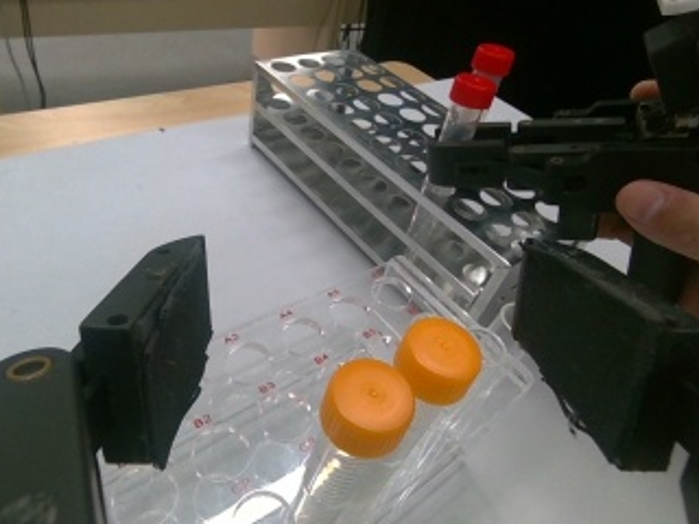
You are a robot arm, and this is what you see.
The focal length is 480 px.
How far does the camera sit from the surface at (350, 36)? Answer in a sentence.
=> It's roughly 1785 millimeters from the lens.
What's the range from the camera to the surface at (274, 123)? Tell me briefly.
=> Roughly 358 millimeters from the viewpoint.
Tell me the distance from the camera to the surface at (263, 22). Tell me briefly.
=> 1610 millimeters.
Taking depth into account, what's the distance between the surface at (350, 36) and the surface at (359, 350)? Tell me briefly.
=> Just about 1831 millimeters.
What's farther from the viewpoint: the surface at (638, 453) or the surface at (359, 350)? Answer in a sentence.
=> The farther one is the surface at (359, 350).
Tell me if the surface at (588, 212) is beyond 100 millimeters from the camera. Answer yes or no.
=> yes
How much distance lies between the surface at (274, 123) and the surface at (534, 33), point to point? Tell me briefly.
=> Estimated: 987 millimeters.
